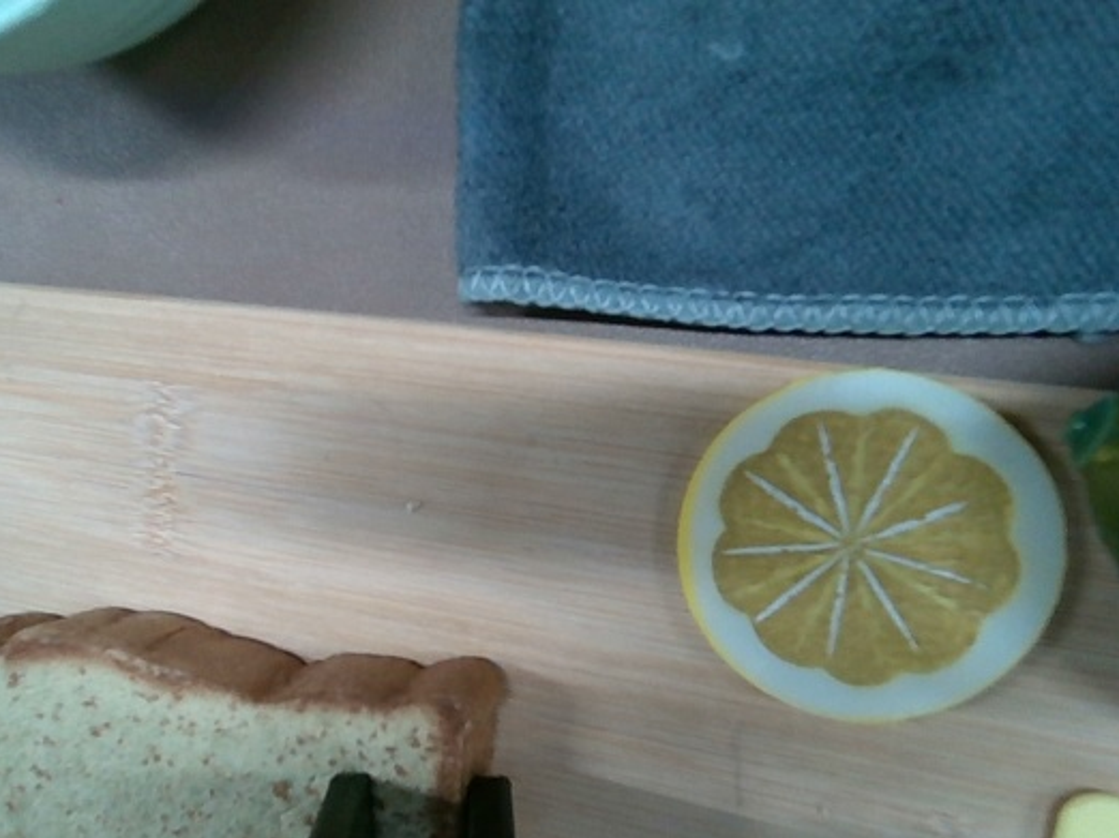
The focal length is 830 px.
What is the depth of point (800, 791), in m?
0.148
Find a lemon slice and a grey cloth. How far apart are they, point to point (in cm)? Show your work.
Lemon slice: pixel (873, 541), depth ≈ 13.4 cm
Grey cloth: pixel (794, 166), depth ≈ 13.7 cm
Difference in the image plane ≈ 6.3 cm
Depth difference = 13.7 - 13.4 = 0.3 cm
Straight-line distance = √(difference in the image plane² + depth difference²) = √(6.3² + 0.3²) = 6.3 cm
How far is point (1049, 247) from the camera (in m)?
0.129
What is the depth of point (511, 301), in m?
0.147
